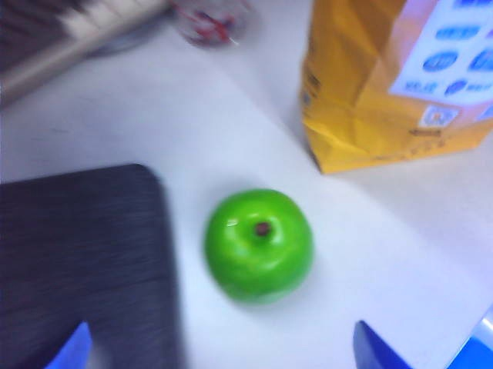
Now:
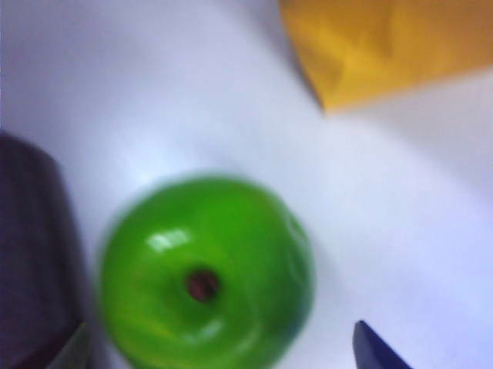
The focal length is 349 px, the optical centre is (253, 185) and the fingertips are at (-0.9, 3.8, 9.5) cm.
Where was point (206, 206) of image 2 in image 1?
[264, 196]
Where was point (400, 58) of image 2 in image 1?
[360, 145]
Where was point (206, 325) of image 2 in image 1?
[264, 245]
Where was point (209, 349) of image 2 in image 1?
[265, 256]
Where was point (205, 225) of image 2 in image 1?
[265, 203]
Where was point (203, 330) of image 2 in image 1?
[263, 247]
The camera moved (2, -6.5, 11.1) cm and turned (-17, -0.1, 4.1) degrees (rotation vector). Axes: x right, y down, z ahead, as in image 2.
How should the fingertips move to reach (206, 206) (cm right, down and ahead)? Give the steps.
Same point in image 1: (264, 196)
Lens distortion: small
Corrected for the turn = (264, 196) rotated by (17, 0.1, -4.1) degrees = (262, 89)
Disparity in y = 89 - 206 = -117 px
Pixels from centre = 89 - 185 = -96 px
Depth = (focal length * move down - pixels from centre * move ahead) / disparity = (349 * (-6.5) - (-96) * 11.1) / (-117) = (-2268.5 - (-1065.6)) / (-117) = -1202.9 / (-117) = 10.3 cm
Right of the camera = (x - centre x) * depth / focal length = (206 - 253) * 10.3 / 349 = -1.4 cm
Down from the camera = (y - centre y) * depth / focal length = (206 - 185) * 10.3 / 349 = 0.6 cm
Offset = (right, down, depth) - fingertips = (-1.4, 0.6, 10.3) - (-0.9, 3.8, 9.5) = (-0.5, -3.2, 0.8) cm
Is that point where the fingertips would close? no
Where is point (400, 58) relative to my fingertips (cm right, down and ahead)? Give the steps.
Same point in image 1: (360, 145)
Lens distortion: small
Corrected for the turn = (360, 145) rotated by (17, 0.1, -4.1) degrees = (363, 24)
Disparity in x = 363 - 400 = -37 px
Pixels from centre = 363 - 253 = 110 px
Depth = (focal length * move right - pixels from centre * move ahead) / disparity = (349 * 2 - 110 * 11.1) / (-37) = (698 - 1221) / (-37) = -523 / (-37) = 14.1 cm
Right of the camera = (x - centre x) * depth / focal length = (400 - 253) * 14.1 / 349 = 5.9 cm
Down from the camera = (y - centre y) * depth / focal length = (58 - 185) * 14.1 / 349 = -5.1 cm
Offset = (right, down, depth) - fingertips = (5.9, -5.1, 14.1) - (-0.9, 3.8, 9.5) = (6.8, -8.9, 4.6) cm
Is that point where the fingertips would close? no
